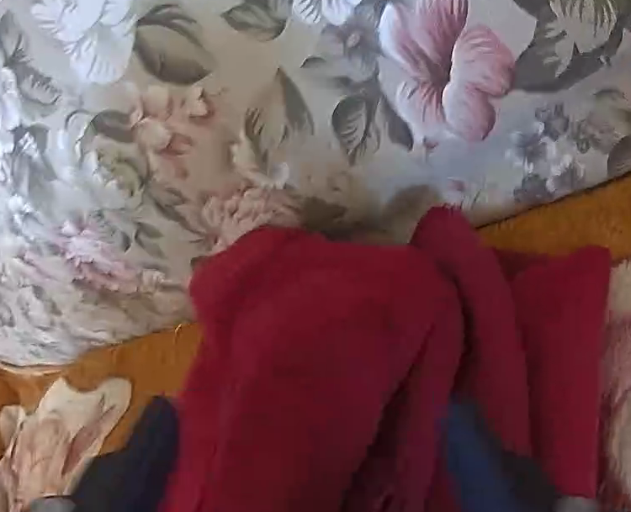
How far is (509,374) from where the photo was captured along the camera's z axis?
0.161 metres

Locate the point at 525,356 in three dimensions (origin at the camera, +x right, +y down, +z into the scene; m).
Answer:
(0.073, 0.034, 0.167)

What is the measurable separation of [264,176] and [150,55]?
91 mm

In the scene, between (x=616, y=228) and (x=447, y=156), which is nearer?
(x=616, y=228)

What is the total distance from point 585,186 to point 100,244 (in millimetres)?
318

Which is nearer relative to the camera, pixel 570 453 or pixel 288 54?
pixel 570 453

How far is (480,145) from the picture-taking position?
21.8 cm

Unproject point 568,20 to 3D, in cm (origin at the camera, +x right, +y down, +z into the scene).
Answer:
(9.5, -8.9, 16.5)

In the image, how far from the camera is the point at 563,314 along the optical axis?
0.170 metres

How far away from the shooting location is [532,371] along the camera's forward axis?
0.166m

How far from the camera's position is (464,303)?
0.173 metres

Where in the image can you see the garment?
(300, 351)

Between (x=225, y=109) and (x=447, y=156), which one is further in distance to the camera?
(x=225, y=109)

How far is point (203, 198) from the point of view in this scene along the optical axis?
0.976 ft

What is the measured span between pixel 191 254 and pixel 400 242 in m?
0.143

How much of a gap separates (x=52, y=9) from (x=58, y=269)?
9.06 inches

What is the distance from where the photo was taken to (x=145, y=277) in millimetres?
373

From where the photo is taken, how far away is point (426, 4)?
18.6cm
